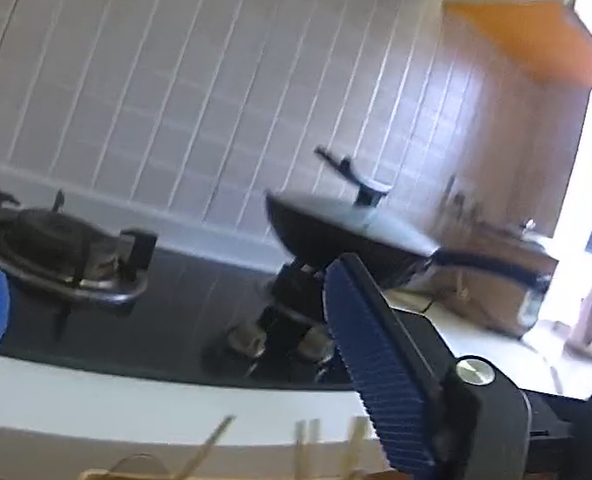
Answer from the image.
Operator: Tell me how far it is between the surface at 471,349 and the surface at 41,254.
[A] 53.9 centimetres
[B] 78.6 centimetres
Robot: [B] 78.6 centimetres
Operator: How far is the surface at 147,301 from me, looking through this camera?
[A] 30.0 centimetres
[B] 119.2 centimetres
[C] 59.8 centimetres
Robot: [C] 59.8 centimetres
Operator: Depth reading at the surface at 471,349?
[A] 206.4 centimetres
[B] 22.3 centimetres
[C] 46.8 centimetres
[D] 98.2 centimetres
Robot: [D] 98.2 centimetres
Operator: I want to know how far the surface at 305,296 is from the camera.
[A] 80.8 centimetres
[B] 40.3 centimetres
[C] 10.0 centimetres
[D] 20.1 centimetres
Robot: [A] 80.8 centimetres
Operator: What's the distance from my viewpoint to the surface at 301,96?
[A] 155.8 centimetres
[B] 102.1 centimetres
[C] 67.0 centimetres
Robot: [B] 102.1 centimetres
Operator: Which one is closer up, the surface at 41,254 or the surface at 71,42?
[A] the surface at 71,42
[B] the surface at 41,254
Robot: [B] the surface at 41,254
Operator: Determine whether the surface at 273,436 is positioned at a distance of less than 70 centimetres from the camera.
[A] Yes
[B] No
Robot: [A] Yes
